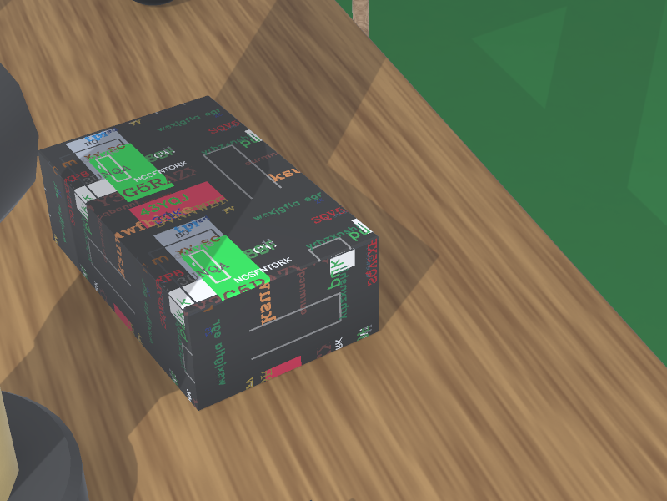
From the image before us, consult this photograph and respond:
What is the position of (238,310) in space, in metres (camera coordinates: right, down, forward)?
(-0.041, 0.026, 0.572)

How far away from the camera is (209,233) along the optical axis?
0.604 m

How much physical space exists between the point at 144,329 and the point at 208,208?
0.064m

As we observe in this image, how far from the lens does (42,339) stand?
63.3cm

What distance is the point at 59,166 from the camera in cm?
65.3

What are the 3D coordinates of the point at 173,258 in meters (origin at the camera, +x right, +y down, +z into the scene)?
(-0.072, 0.004, 0.588)

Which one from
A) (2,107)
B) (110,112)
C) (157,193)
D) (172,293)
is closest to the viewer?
(2,107)

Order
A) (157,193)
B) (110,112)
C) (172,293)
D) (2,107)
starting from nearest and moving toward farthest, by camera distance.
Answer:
1. (2,107)
2. (172,293)
3. (157,193)
4. (110,112)

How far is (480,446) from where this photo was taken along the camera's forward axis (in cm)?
56.9

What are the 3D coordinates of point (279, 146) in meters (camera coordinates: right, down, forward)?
(-0.032, -0.061, 0.773)

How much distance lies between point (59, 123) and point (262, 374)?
274 millimetres

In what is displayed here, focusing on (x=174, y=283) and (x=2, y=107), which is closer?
(x=2, y=107)

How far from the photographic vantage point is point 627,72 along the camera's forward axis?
2.250m

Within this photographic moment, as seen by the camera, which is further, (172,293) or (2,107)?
(172,293)

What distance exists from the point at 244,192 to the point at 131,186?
5.6 centimetres

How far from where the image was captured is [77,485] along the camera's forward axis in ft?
1.675

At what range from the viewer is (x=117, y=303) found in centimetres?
63.9

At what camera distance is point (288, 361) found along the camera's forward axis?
60.7 centimetres

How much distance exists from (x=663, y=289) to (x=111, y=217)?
1269 millimetres

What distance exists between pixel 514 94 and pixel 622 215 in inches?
14.84

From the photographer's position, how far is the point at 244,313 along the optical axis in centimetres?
57.5

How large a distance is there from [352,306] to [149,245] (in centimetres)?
9.7
